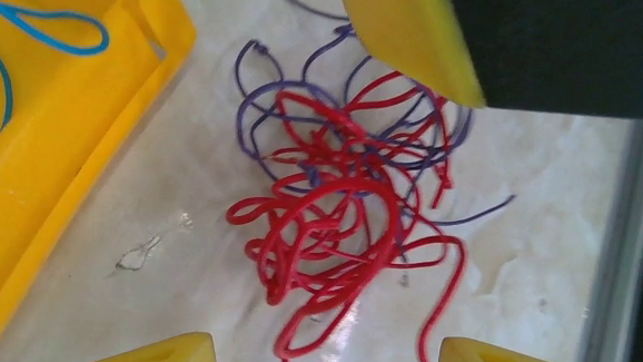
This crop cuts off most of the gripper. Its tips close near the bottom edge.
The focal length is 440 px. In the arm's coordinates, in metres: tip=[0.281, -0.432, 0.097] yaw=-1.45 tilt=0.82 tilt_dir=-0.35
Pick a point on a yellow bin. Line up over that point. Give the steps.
Yellow bin: pixel (78, 105)
Where the gripper would land: (237, 338)
Offset right in the picture ≈ -0.058 m
Offset up in the picture ≈ 0.062 m
Picture right, in the arm's axes = (cos(yaw), sin(yaw)) = (cos(-1.45), sin(-1.45)) = (0.121, -0.993)
Picture up, in the arm's axes = (-sin(yaw), cos(yaw)) = (0.993, 0.121)
Move = offset right × picture right + offset up × picture up = -0.058 × (0.121, -0.993) + 0.062 × (0.993, 0.121) = (0.055, 0.065) m
Goal = tip + move = (0.281, -0.432) + (0.055, 0.065) = (0.336, -0.367) m
Length of the move = √(0.055² + 0.065²) = 0.085 m
Lined up before moving (within 0.02 m)? 0.085 ≥ 0.02, so no
